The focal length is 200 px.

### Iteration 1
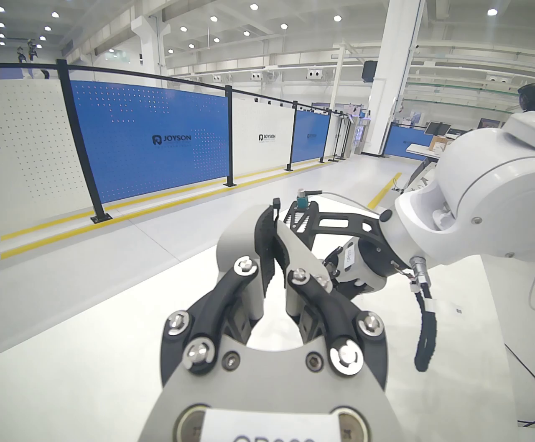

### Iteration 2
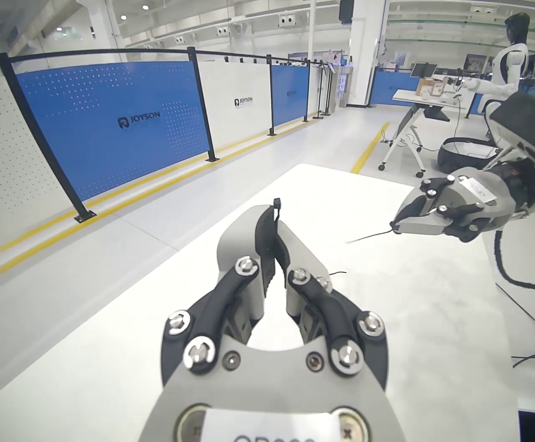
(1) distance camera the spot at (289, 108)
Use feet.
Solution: ~11.8 ft
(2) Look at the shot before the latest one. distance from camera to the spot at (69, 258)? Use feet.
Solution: ~4.2 ft
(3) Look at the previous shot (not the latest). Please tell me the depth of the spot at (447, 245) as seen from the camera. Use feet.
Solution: ~0.5 ft
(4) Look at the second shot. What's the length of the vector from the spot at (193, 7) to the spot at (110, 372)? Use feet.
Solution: ~21.6 ft
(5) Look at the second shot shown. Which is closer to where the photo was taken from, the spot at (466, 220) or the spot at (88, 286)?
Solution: The spot at (466, 220)
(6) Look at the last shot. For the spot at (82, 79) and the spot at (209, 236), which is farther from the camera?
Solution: The spot at (82, 79)
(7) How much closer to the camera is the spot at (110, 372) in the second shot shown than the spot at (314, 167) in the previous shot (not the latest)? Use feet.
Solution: 12.9 ft
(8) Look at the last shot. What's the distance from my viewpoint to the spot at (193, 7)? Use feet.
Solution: ~13.7 ft
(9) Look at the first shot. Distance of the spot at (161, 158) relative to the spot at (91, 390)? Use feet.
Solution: ~6.8 ft
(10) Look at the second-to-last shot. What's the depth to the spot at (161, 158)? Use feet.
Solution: ~6.3 ft
